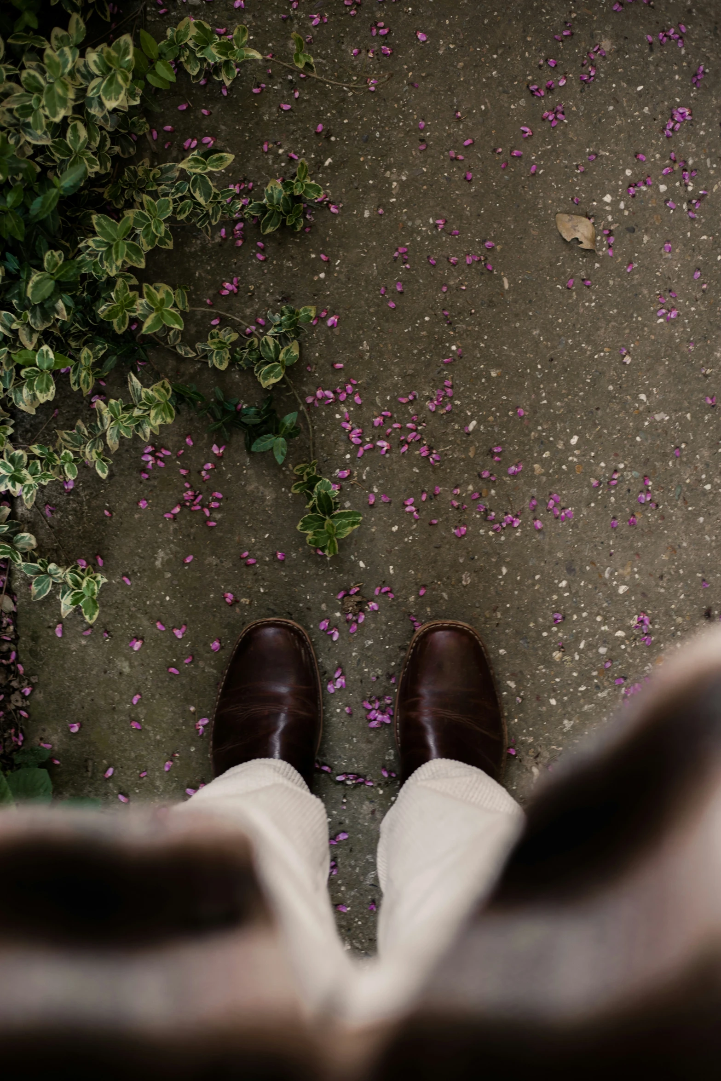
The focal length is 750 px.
**What's the grasp width for the brown leather shoe located at <269, 699>? In cm, please. Just the number.**
11.0

**How far does the brown leather shoe located at <269, 699> lie from the point of view of this shot? In cm, please. Just the number.**
80.0

